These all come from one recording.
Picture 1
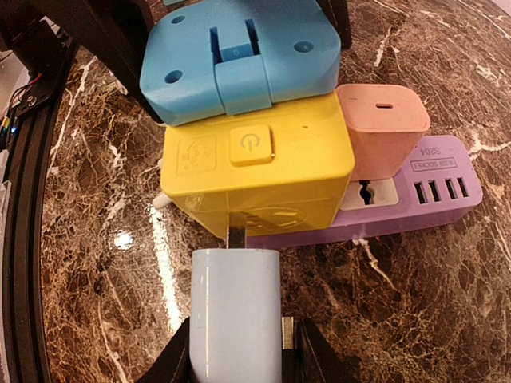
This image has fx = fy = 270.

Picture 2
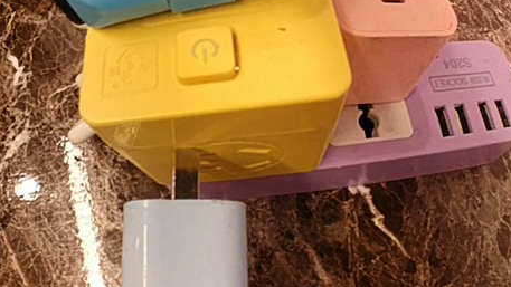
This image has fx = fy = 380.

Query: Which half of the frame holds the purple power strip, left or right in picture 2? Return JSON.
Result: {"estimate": "right"}
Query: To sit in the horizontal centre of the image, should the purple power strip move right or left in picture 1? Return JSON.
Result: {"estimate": "left"}
